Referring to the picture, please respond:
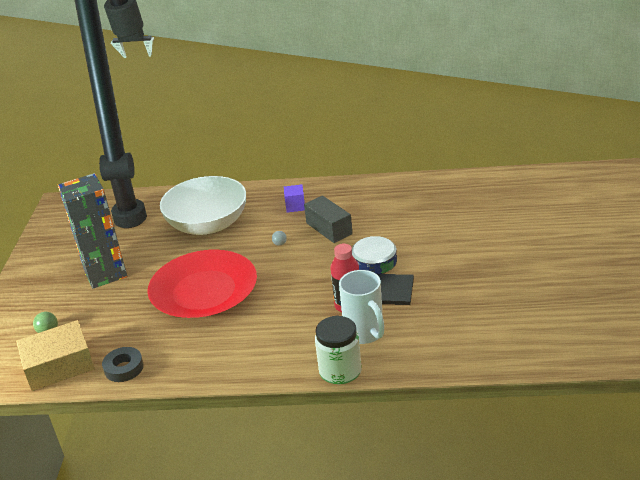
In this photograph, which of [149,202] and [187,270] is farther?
[149,202]

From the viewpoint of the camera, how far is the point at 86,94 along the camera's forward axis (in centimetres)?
458.5

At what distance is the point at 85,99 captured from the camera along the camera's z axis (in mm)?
4536

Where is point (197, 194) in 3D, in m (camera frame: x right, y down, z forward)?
(-0.262, -0.097, 1.912)

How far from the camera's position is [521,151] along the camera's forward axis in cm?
372.3

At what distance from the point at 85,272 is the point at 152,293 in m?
0.18

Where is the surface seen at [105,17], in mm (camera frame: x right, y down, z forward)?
(-1264, -1311, 5258)

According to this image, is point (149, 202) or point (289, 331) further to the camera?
point (149, 202)

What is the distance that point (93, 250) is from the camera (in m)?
1.67

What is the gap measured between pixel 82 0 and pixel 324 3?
2.93m

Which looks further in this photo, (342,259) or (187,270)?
(187,270)

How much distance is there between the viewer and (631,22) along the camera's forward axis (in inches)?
149.64

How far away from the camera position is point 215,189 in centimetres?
191.2

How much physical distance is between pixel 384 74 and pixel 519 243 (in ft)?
9.41

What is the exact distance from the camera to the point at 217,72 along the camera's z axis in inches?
183.38

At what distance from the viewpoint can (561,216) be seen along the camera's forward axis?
5.803 ft

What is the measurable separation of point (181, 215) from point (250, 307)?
34.9 cm

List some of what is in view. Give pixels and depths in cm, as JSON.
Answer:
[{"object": "can", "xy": [375, 254], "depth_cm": 166.4}, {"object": "tile", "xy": [396, 288], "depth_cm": 161.7}]
